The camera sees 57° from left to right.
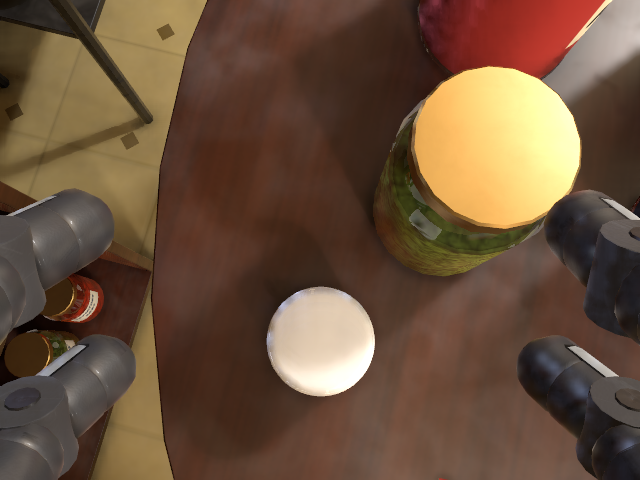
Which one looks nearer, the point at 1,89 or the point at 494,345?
the point at 494,345

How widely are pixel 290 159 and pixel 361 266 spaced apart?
0.080 meters

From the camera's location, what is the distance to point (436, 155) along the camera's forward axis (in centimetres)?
23.9

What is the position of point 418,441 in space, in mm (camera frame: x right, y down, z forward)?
(56, 115, 338)

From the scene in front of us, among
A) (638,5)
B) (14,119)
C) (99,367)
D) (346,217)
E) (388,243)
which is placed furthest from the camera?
(14,119)

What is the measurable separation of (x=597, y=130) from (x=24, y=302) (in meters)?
0.361

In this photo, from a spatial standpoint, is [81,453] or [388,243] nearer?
[388,243]

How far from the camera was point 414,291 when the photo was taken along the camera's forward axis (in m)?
0.353

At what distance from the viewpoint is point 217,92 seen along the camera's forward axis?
376 mm

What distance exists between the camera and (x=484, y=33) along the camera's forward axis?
1.050 feet

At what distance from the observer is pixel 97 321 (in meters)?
1.035

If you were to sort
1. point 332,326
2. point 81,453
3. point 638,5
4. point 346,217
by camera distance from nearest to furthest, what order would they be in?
1. point 332,326
2. point 346,217
3. point 638,5
4. point 81,453

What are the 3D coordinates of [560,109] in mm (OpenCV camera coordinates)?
(99, -54, 243)

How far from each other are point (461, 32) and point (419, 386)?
20.4 cm

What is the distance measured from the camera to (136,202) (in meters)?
1.092

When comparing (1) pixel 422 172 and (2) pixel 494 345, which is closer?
(1) pixel 422 172

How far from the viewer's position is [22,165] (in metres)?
1.104

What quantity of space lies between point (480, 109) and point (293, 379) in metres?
0.155

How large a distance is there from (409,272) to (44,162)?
0.956 m

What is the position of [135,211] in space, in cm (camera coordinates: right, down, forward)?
(-34.0, -5.3, 108.8)

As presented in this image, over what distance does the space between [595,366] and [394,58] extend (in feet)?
0.949

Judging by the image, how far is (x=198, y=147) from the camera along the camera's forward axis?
36.9cm

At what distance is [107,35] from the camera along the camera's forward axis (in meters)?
1.152
